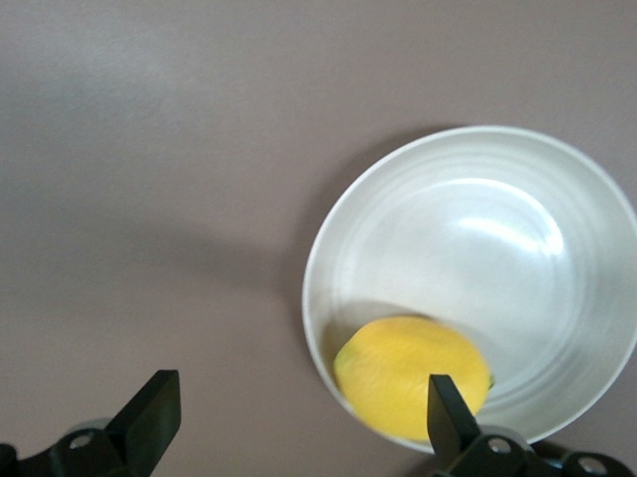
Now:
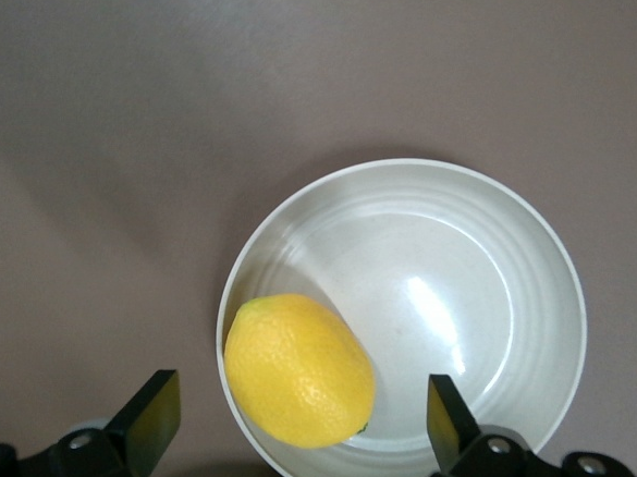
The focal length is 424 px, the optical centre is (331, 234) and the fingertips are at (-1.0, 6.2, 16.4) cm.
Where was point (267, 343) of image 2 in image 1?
[371, 380]
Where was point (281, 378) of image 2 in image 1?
[400, 400]
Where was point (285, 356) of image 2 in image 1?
[391, 381]
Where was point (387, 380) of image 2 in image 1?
[485, 330]
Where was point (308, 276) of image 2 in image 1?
[366, 299]
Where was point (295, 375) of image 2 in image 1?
[408, 390]
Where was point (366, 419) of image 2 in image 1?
[488, 378]
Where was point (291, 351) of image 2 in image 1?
[392, 374]
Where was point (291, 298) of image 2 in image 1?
[365, 332]
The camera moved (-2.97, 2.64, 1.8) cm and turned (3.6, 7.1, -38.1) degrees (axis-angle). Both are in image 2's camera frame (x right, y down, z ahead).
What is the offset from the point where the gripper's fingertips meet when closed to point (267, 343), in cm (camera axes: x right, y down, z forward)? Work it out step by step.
Same point in image 1: (371, 380)
Lens distortion: small
Without the rotation = (371, 380) rotated by (-3.6, -7.1, 38.1) degrees = (212, 386)
Parallax in x = 212 - 267 = -55 px
Pixels from centre = 212 - 331 = -119 px
Depth = (focal length * move right - pixels from centre * move ahead) / parallax = (424 * (-2.97) - (-119) * 1.8) / (-55) = (-1259.28 - (-214.2)) / (-55) = -1045.08 / (-55) = 19.0 cm
Right of the camera = (x - centre x) * depth / focal length = (267 - 331) * 19.0 / 424 = -2.9 cm
Down from the camera = (y - centre y) * depth / focal length = (343 - 234) * 19.0 / 424 = 4.9 cm
Offset = (right, down, depth) - fingertips = (-2.9, 4.9, 19.0) - (-1.0, 6.2, 16.4) = (-1.9, -1.3, 2.6) cm
Between the fingers? no
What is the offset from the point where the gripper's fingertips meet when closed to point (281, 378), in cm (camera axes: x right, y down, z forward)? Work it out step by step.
Same point in image 1: (400, 400)
Lens distortion: small
Without the rotation = (400, 400) rotated by (-3.6, -7.1, 38.1) degrees = (223, 421)
Parallax in x = 223 - 281 = -58 px
Pixels from centre = 223 - 331 = -108 px
Depth = (focal length * move right - pixels from centre * move ahead) / parallax = (424 * (-2.97) - (-108) * 1.8) / (-58) = (-1259.28 - (-194.4)) / (-58) = -1064.88 / (-58) = 18.4 cm
Right of the camera = (x - centre x) * depth / focal length = (281 - 331) * 18.4 / 424 = -2.2 cm
Down from the camera = (y - centre y) * depth / focal length = (378 - 234) * 18.4 / 424 = 6.2 cm
Offset = (right, down, depth) - fingertips = (-2.2, 6.2, 18.4) - (-1.0, 6.2, 16.4) = (-1.2, 0.0, 2.0) cm
Between the fingers? no
